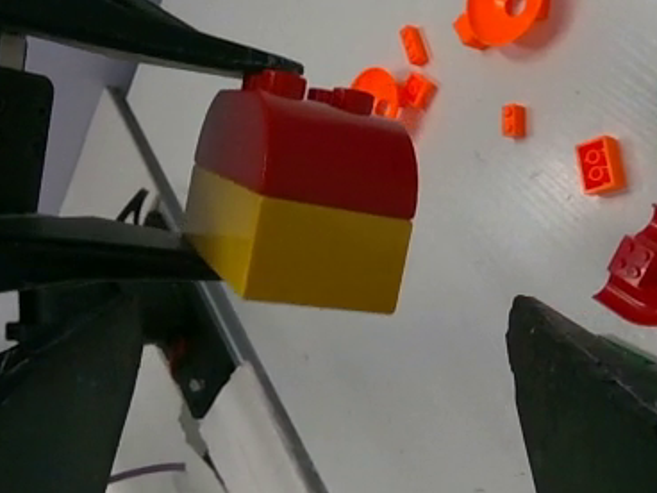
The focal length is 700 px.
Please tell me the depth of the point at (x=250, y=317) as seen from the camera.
That's 55.1 centimetres.
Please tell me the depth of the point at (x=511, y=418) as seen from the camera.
That's 35.9 centimetres.
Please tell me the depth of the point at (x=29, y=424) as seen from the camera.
That's 10.2 centimetres.
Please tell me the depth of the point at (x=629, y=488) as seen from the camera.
That's 8.5 centimetres.
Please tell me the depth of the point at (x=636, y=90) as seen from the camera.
That's 31.0 centimetres.
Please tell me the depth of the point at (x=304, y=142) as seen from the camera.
That's 13.1 centimetres.
